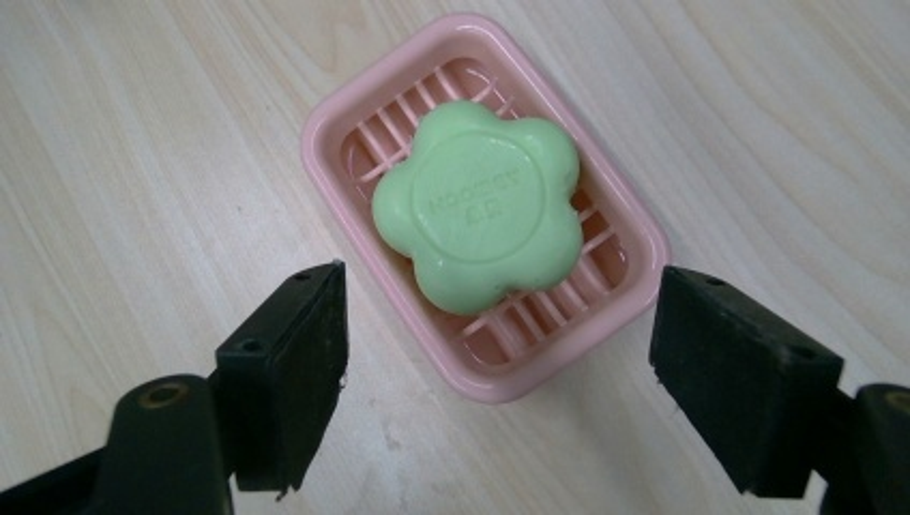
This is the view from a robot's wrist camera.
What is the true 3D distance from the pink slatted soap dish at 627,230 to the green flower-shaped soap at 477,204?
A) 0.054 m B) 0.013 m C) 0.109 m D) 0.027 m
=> A
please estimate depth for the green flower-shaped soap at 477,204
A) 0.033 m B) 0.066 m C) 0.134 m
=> C
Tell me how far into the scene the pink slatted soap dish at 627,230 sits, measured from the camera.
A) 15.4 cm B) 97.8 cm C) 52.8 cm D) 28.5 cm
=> A
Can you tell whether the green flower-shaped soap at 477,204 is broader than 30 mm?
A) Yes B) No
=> A
